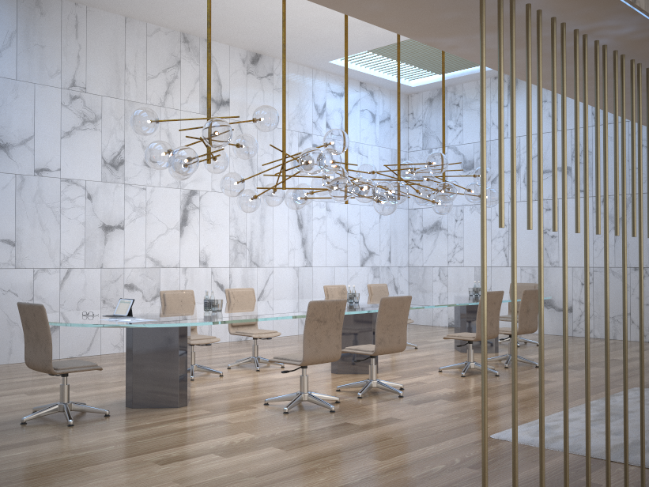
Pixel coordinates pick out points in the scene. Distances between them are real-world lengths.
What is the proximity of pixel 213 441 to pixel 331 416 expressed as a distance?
4.13ft

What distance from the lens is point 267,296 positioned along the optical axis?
12.3 meters

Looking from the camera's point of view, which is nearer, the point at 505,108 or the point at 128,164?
the point at 128,164

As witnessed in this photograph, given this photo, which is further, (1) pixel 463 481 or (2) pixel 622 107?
(1) pixel 463 481

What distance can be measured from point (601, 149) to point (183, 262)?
7526mm

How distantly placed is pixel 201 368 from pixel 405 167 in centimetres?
394

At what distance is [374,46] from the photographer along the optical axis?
12.0m

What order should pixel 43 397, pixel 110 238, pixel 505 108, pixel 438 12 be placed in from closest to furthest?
pixel 438 12 < pixel 43 397 < pixel 110 238 < pixel 505 108

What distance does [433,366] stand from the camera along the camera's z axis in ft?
29.7

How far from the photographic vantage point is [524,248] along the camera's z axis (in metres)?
13.5

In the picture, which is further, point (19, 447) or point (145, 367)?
point (145, 367)

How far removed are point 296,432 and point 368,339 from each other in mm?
3018

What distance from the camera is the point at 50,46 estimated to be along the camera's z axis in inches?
374

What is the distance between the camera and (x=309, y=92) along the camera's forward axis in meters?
13.2

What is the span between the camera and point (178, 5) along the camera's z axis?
392 inches

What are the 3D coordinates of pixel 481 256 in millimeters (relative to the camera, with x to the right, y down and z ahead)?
(621, 52, 2803)

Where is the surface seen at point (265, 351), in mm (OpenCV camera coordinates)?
(-890, 1618, 10463)

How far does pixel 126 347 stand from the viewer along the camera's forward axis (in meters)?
6.36

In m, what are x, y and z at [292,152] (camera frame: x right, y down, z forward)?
(-0.60, -1.66, 12.84)

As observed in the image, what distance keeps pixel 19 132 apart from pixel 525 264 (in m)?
9.17

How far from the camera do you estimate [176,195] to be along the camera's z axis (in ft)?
36.0

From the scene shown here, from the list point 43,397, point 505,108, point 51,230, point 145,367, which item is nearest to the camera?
point 145,367

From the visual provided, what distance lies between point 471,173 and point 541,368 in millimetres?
11543
